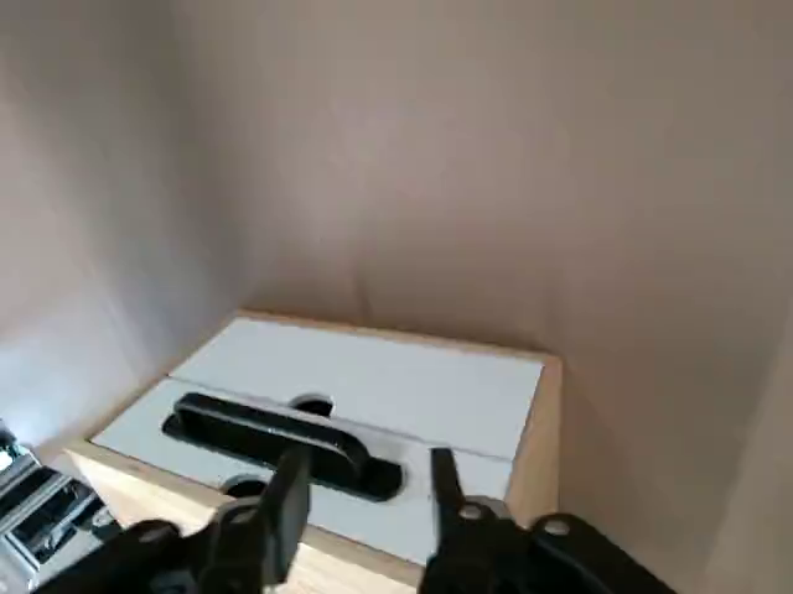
Does the thin black metal bar handle @ (281, 426) lie on the left-hand or right-hand side of the gripper?
[A] right
[B] left
Answer: B
What depth does the camera see the thin black metal bar handle @ (281, 426) at?
[A] 55.8 centimeters
[B] 34.1 centimeters
[C] 91.3 centimeters
[D] 149.5 centimeters
Answer: B
